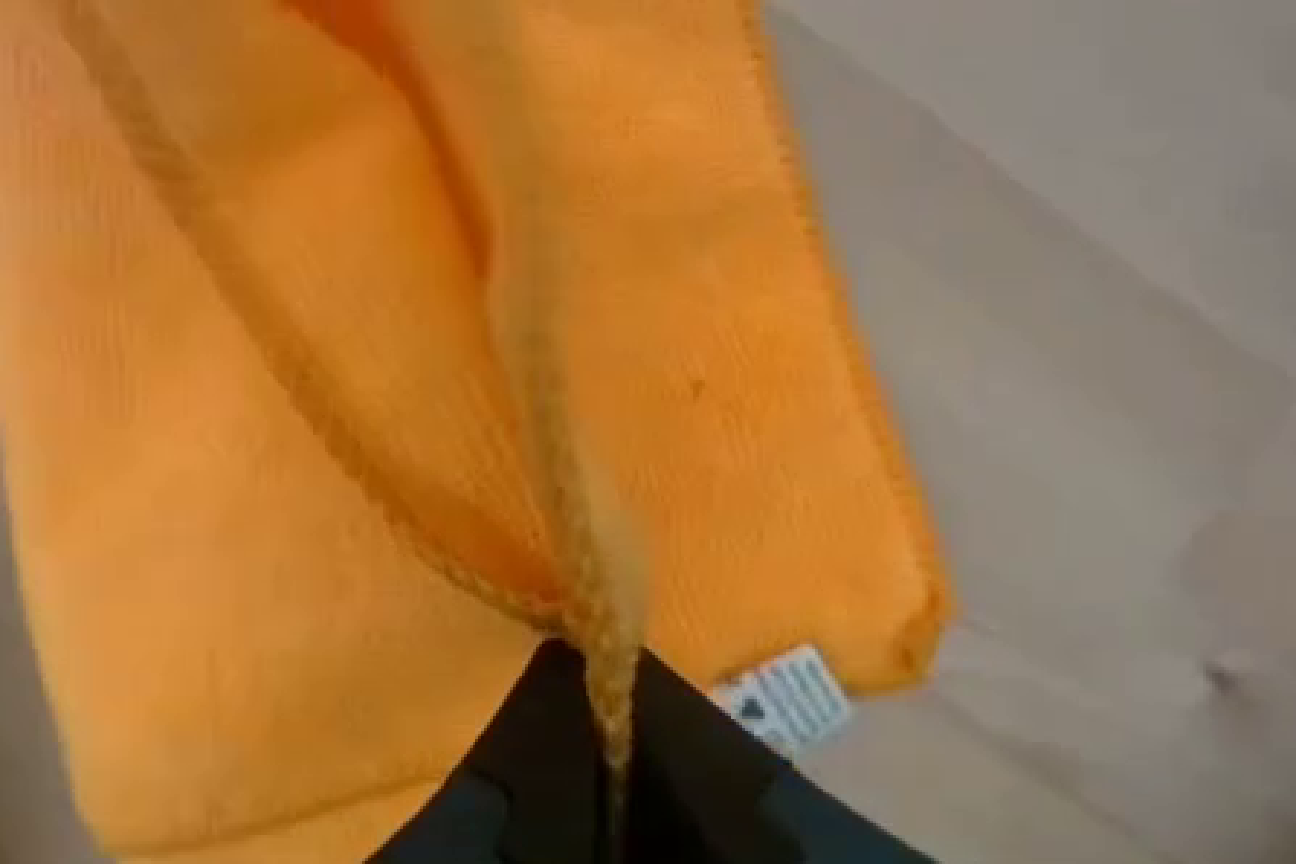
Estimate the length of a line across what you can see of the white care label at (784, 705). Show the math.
Physical span ≈ 1.8 cm
Edges: (760, 667), (810, 745)
Span in the image = √((810 - 760)² + (745 - 667)²) = 93 px
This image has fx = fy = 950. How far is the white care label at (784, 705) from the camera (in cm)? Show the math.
Distance from the camera = focal length × physical span / span in the image = 950 × 1.8 / 93 = 18.4 cm
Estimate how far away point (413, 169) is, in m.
0.157
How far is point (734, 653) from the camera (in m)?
0.176
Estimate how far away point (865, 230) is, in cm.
18.8
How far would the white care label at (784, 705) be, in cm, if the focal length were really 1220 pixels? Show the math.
Distance from the camera = focal length × physical span / span in the image = 1220 × 1.8 / 93 = 23.6 cm
